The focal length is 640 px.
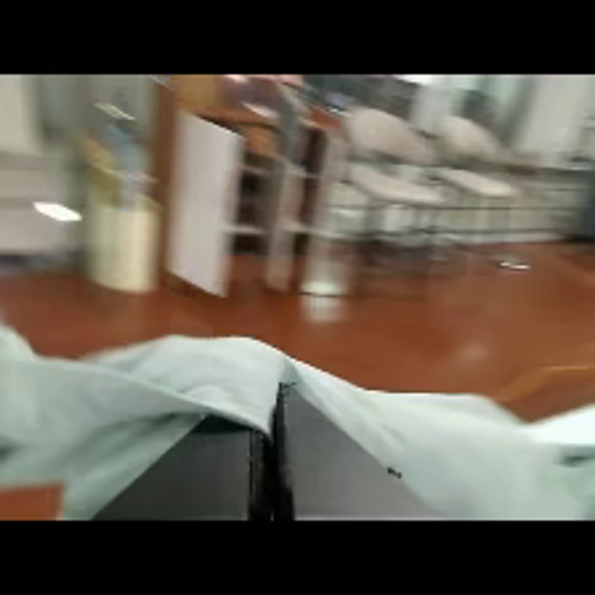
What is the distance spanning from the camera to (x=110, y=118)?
2.526 metres
